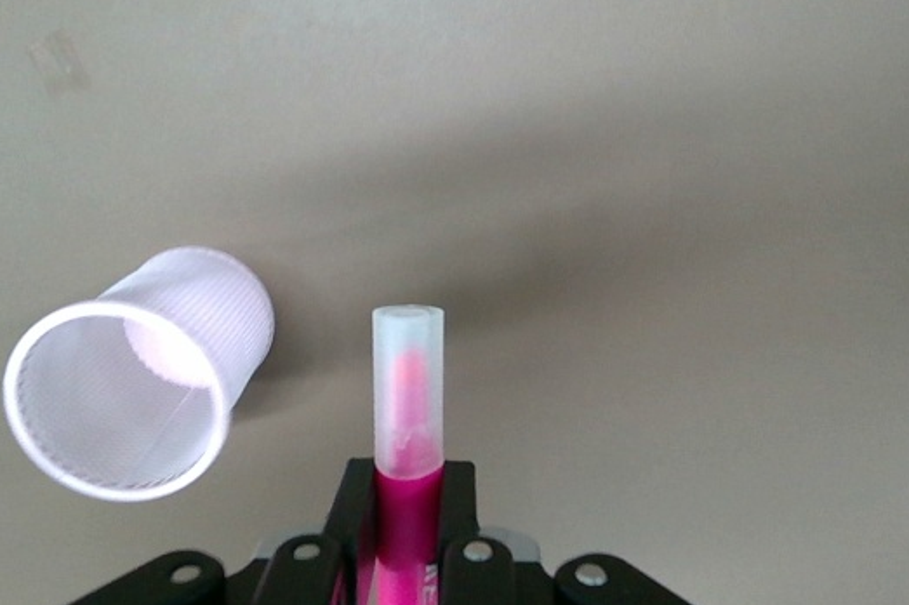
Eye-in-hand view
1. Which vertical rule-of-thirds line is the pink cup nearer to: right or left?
left
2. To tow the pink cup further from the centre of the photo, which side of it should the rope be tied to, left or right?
left
